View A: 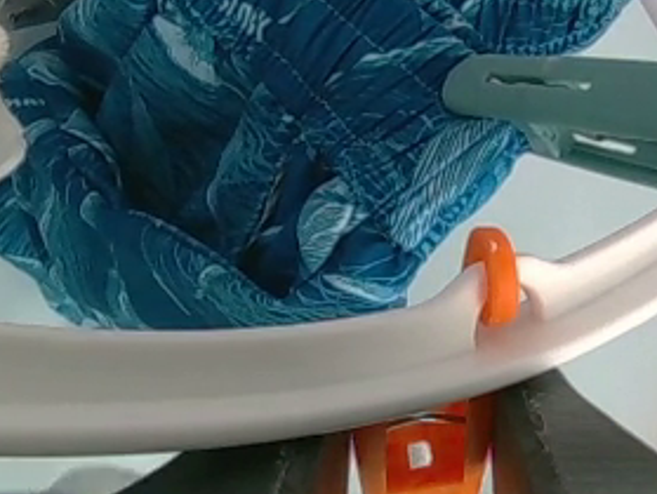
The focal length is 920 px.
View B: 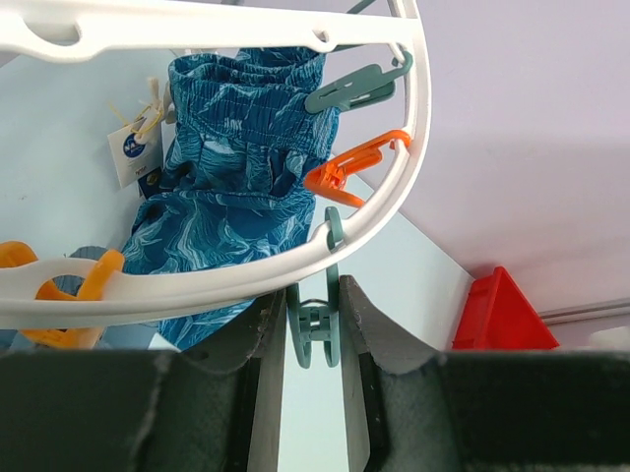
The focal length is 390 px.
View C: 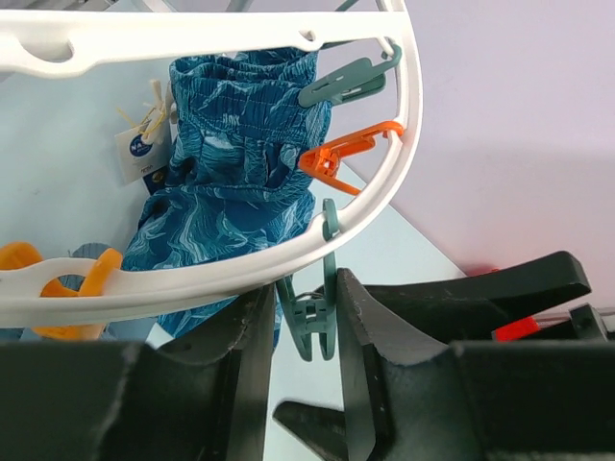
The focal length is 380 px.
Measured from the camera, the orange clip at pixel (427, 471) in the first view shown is 12.0 cm away.
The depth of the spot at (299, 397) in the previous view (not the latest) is 54.9 cm.
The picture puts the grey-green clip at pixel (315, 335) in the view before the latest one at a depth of 15.1 cm.
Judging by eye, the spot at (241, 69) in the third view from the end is 23.2 cm from the camera.
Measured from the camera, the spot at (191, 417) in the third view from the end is 9.6 cm away.
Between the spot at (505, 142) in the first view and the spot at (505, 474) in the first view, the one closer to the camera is the spot at (505, 474) in the first view.
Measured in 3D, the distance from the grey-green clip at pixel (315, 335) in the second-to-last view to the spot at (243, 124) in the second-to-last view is 19.8 cm.
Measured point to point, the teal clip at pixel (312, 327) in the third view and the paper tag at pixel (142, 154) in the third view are 39.6 cm apart.
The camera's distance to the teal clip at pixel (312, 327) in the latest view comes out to 14.3 cm.
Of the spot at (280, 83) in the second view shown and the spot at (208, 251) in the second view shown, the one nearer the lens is the spot at (280, 83) in the second view shown.
